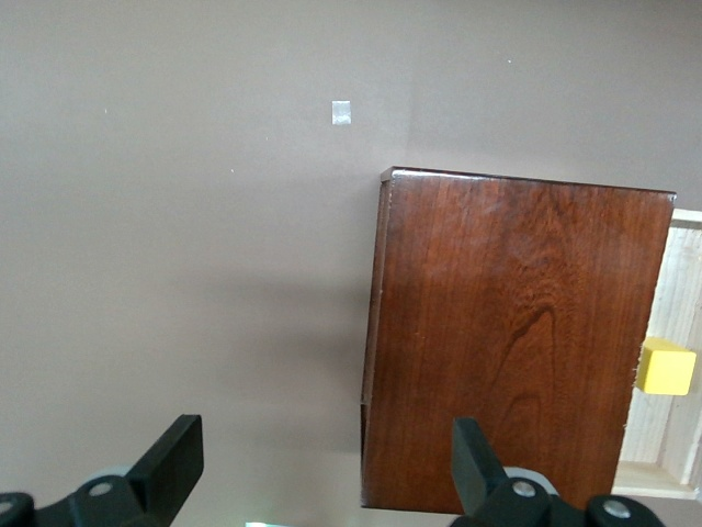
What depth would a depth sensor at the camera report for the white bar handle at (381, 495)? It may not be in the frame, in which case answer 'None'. None
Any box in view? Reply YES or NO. YES.
